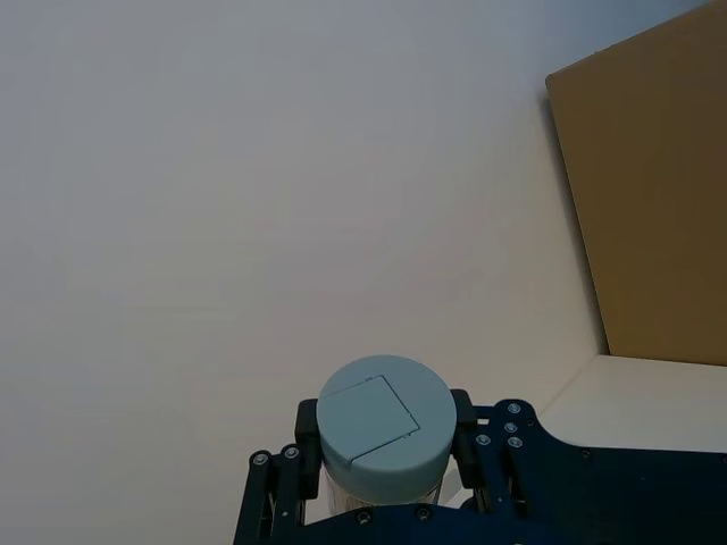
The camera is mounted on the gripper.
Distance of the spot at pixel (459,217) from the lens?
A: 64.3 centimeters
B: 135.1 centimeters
A
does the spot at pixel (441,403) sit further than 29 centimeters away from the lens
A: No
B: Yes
A
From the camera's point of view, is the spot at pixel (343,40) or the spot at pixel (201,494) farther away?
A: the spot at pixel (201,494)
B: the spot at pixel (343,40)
B
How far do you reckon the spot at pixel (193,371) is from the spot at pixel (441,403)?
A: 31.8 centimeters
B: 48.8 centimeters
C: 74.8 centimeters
A
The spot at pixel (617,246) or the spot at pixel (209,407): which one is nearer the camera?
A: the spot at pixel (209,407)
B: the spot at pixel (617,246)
A
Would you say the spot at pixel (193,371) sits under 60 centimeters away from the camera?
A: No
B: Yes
B
